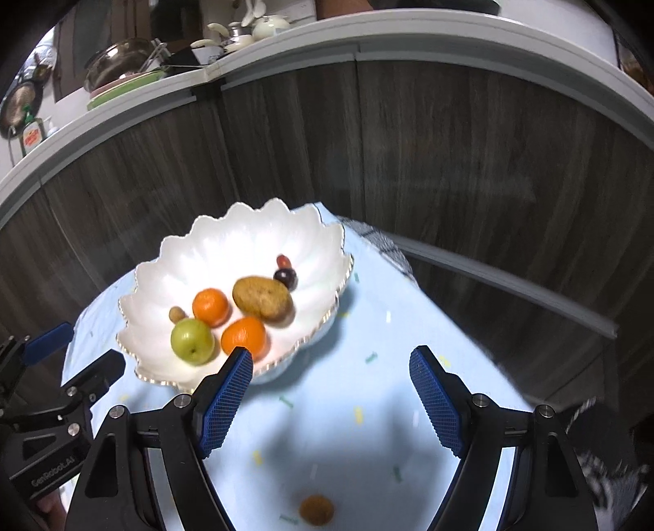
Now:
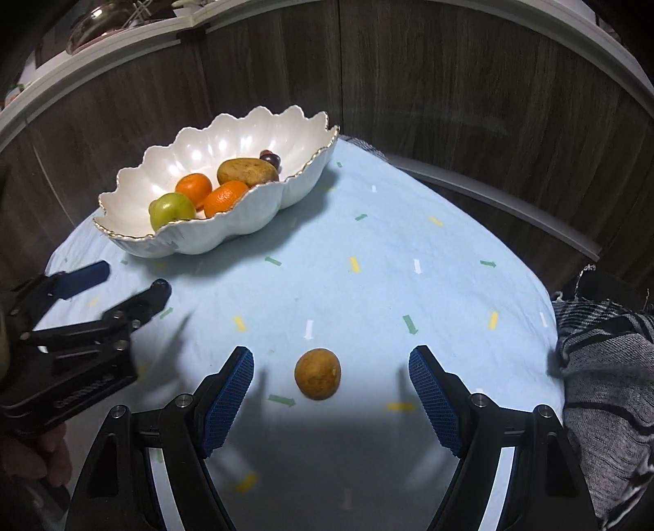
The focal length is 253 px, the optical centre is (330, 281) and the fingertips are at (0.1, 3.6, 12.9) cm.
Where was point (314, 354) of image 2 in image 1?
[314, 502]
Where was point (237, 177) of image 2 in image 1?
[252, 306]
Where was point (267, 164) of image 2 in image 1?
[282, 289]
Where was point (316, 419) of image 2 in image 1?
out of view
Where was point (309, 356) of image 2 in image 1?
[311, 501]
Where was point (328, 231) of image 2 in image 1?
[338, 372]
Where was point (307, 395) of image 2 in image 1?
[309, 522]
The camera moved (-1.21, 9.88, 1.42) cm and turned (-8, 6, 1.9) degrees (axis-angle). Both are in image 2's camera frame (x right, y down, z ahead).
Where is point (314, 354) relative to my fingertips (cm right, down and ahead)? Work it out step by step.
Same point in image 1: (314, 502)
Lens distortion: too large to triangulate
Depth by eye ~ 13.3 cm
Right of the camera ~ -0.9 cm
Down from the camera ~ 4.0 cm
From the fingertips = (right, down, depth) - fingertips = (-0.9, 4.0, 13.3) - (0.1, 3.6, 12.9) = (-1.0, 0.4, 0.4) cm
Between the fingers? yes
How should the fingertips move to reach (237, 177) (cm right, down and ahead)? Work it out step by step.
Same point in image 1: (252, 306)
Lens distortion: too large to triangulate
Depth by eye ~ 22.8 cm
Right of the camera ~ -9.4 cm
Down from the camera ~ -10.5 cm
From the fingertips = (right, down, depth) - fingertips = (-9.4, -10.5, 22.8) - (0.1, 3.6, 12.9) = (-9.5, -14.1, 9.9) cm
Between the fingers? no
